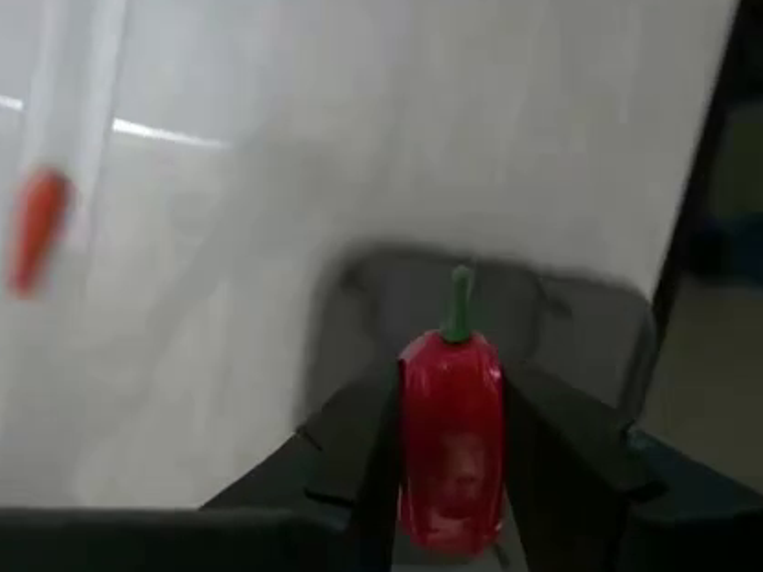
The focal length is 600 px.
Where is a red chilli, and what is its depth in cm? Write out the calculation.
Pixel: (451, 434)
Opposite edges: (450, 319), (453, 556)
Apparent size = √((453 − 450)² + (556 − 319)²) = 237 px
Physical size ≈ 3.8 cm
Distance = focal length × physical size / apparent size = 600 × 3.8 / 237 = 9.6 cm
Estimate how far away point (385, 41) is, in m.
0.277
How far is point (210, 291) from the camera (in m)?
0.284
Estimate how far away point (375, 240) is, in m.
0.296
